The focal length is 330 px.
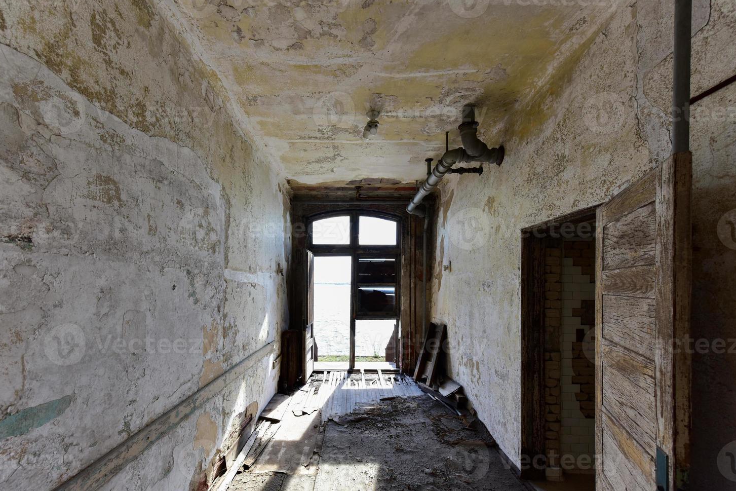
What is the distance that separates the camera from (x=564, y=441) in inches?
108

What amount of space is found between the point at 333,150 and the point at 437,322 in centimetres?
328

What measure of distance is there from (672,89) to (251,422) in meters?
4.06

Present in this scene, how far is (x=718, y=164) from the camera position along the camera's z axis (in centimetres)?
111

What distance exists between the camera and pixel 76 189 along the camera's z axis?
1214 millimetres

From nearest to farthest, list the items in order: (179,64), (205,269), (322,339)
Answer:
1. (179,64)
2. (205,269)
3. (322,339)

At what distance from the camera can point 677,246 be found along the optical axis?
3.40 ft

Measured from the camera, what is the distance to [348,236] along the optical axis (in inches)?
245

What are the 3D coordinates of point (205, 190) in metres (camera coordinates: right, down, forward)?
(-1.14, -0.39, 2.29)

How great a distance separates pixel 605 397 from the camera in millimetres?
1548

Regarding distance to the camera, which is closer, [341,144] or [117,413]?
[117,413]

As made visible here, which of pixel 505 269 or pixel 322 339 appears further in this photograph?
pixel 322 339

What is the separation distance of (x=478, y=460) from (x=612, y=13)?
3.45m

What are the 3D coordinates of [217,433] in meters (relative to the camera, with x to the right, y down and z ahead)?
(-1.17, 1.46, 2.54)

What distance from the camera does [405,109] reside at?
2.81 meters

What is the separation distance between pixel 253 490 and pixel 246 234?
220cm

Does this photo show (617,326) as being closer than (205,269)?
Yes

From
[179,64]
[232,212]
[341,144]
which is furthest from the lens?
[341,144]

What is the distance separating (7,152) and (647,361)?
7.40ft

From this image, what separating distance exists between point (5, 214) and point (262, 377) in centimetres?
337

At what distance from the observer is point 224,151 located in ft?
8.78

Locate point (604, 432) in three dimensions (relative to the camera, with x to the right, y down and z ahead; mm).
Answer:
(1145, 903, 1575)

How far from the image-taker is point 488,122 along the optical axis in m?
3.00
